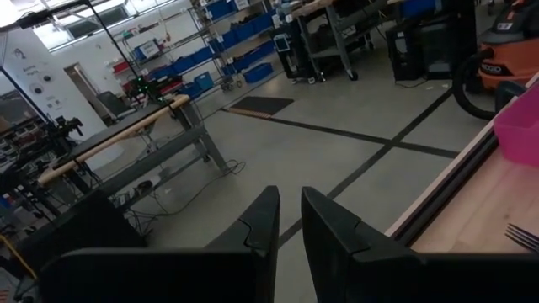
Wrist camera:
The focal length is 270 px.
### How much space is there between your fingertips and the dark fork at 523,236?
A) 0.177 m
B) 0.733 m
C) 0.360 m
C

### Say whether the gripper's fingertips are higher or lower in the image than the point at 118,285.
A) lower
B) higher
B

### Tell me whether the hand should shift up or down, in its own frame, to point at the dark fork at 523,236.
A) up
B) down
B

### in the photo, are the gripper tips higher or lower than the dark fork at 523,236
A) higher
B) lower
A

